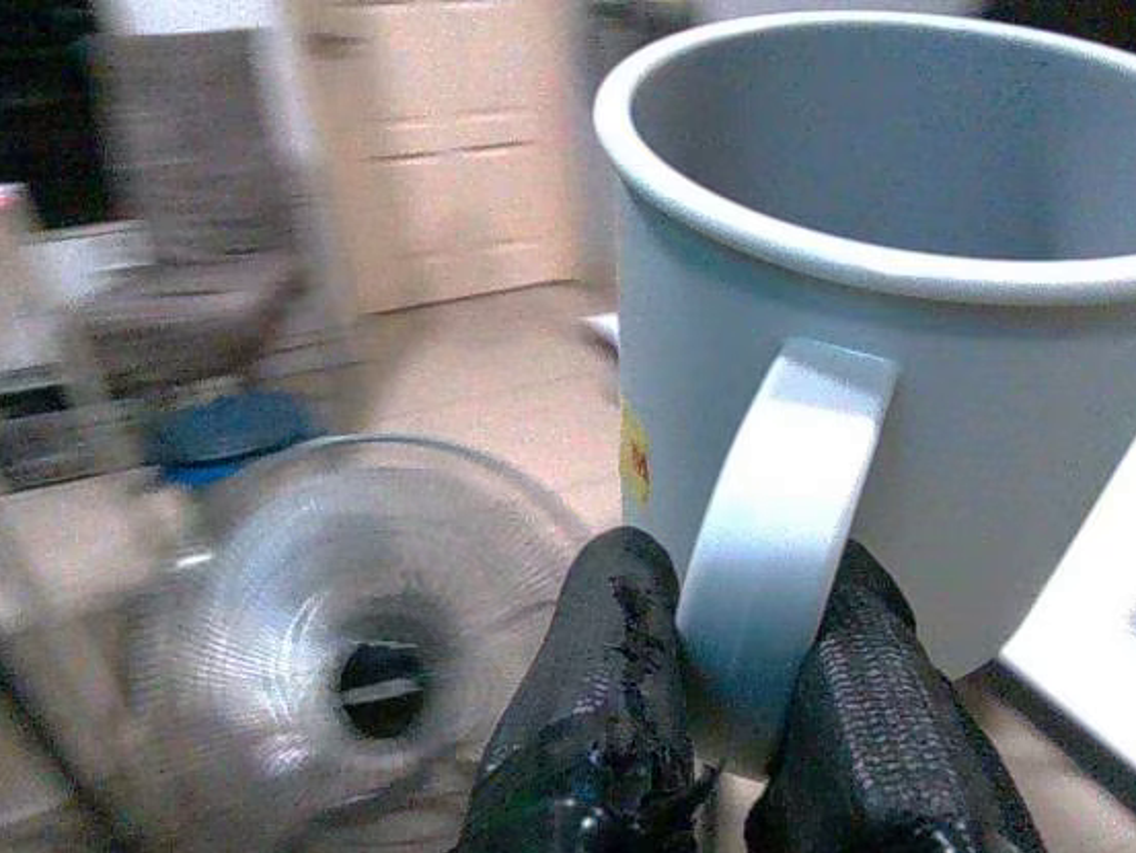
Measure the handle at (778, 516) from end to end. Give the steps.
Real span ≈ 4.2 cm
Endpoints: (702, 756), (832, 346)
Apparent span = √((832 - 702)² + (756 - 346)²) = 430 px
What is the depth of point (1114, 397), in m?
0.093
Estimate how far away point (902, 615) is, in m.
0.079
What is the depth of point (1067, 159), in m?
0.126
